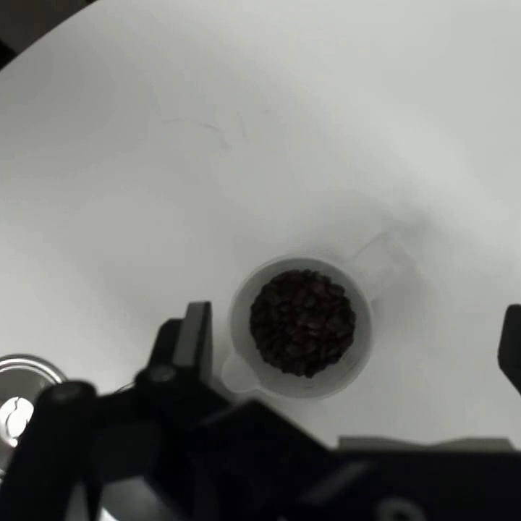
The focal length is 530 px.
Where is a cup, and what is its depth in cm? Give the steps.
Position in the image: (380, 263)
Edge pixels: (301, 254), (335, 392)
Apparent span = √((335 - 301)² + (392 - 254)²) = 142 px
Physical span ≈ 9.7 cm
Depth = focal length · physical span / apparent span = 530 · 9.7 / 142 = 36.2 cm
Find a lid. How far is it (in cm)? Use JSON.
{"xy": [4, 388], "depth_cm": 41.5}
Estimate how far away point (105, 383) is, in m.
0.408
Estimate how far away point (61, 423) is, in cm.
9.7
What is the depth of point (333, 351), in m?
0.348
